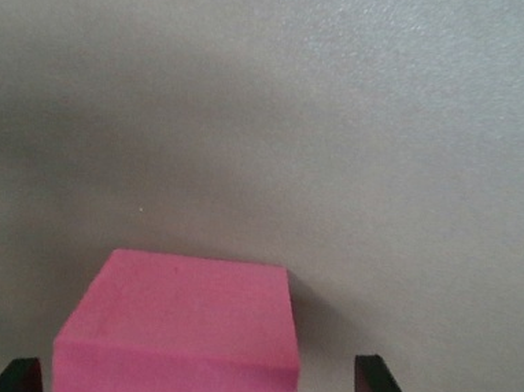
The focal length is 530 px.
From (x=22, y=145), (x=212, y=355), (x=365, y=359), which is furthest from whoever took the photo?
(x=22, y=145)

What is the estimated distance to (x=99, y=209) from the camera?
0.175 m

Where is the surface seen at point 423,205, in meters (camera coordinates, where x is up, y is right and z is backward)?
(-0.003, 0.052, -0.174)

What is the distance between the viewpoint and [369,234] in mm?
177

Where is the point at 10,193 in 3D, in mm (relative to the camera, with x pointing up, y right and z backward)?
(1, -85, -174)

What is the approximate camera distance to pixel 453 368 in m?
0.188

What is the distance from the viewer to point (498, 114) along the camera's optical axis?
0.167 metres

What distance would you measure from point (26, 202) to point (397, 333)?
133 mm

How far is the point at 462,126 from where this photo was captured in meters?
0.168

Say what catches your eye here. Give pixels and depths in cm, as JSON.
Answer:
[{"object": "red-pink block", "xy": [177, 381], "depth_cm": 12.2}]

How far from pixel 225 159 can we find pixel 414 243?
68 mm

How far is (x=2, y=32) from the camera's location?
161 millimetres

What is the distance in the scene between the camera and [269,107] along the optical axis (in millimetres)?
167

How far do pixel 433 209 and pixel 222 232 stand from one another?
0.069 meters

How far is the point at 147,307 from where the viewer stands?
139 mm

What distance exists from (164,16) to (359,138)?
0.234 feet

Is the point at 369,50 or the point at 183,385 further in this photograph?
the point at 369,50

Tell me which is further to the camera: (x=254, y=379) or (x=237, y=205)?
(x=237, y=205)
